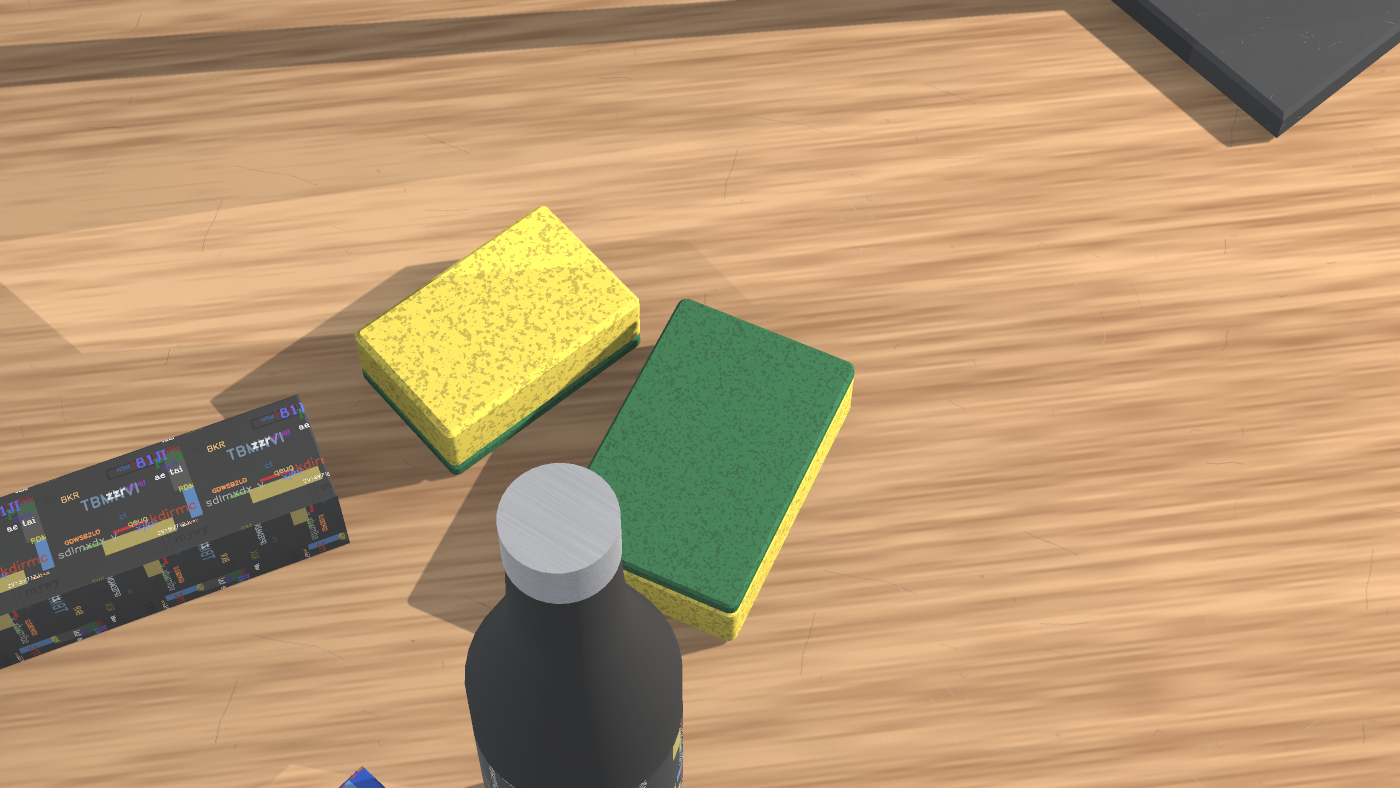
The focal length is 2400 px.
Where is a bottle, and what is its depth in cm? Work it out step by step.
Position in the image: (572, 650)
Opposite edges: (480, 625), (669, 625)
Apparent size = 669 - 480 = 189 px
Actual size ~ 5.1 cm
Depth = focal length * actual size / apparent size = 2400 * 5.1 / 189 = 64.8 cm
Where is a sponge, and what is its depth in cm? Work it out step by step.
Position in the image: (718, 460)
Opposite edges: (615, 418), (799, 509)
Apparent size = sqrt((799 - 615)**2 + (509 - 418)**2) = 205 px
Actual size ~ 7.1 cm
Depth = focal length * actual size / apparent size = 2400 * 7.1 / 205 = 83.1 cm
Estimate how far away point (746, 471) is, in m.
0.816
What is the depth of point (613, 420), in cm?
82.6
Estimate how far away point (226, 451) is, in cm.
80.9
